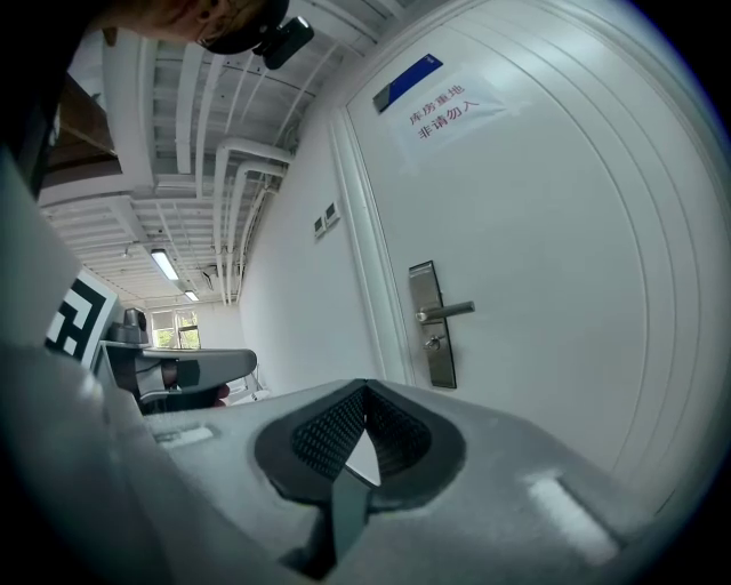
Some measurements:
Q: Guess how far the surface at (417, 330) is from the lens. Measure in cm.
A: 45.2 cm
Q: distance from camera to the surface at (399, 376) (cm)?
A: 49.0 cm
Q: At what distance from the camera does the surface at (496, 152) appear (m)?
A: 0.258 m
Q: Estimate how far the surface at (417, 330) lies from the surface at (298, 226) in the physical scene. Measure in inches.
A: 34.8 in
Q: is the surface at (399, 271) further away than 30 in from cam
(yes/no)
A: No
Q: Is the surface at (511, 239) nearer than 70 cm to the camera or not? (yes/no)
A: Yes
